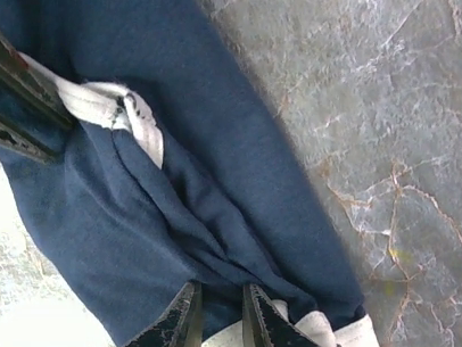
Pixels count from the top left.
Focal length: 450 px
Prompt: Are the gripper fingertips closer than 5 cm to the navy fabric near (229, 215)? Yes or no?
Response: Yes

